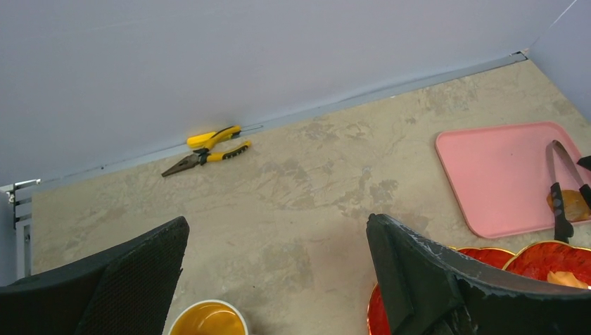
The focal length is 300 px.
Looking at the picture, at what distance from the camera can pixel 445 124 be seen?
629 mm

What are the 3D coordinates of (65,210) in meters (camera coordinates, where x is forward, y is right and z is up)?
(0.487, -0.373, -0.070)

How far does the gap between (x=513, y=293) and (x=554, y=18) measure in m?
0.934

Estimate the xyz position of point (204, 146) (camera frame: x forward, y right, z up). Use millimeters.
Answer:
(551, -165, 38)

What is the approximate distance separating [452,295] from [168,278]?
0.101 m

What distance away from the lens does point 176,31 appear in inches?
15.58

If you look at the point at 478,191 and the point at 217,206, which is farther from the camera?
the point at 478,191

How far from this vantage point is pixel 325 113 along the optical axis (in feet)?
2.023

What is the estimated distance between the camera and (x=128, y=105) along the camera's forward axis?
0.461 metres

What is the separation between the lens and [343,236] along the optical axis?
50.5 centimetres

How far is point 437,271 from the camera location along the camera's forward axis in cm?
8.1

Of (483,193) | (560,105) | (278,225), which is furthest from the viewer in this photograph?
(560,105)

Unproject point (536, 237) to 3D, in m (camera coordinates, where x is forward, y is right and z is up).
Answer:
(0.531, 0.433, -0.126)

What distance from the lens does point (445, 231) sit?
0.524m

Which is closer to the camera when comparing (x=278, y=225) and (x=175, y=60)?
(x=175, y=60)

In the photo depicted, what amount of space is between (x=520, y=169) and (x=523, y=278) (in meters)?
0.651

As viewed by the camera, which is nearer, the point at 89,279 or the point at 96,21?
the point at 89,279

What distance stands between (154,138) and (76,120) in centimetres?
11.9

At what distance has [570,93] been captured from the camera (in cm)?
71.5

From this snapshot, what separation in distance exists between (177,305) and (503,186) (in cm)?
61.0

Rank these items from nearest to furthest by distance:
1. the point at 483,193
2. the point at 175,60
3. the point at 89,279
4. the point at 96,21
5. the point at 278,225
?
the point at 89,279 < the point at 96,21 < the point at 175,60 < the point at 278,225 < the point at 483,193

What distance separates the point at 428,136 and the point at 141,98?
531 mm

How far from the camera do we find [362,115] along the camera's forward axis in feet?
2.043
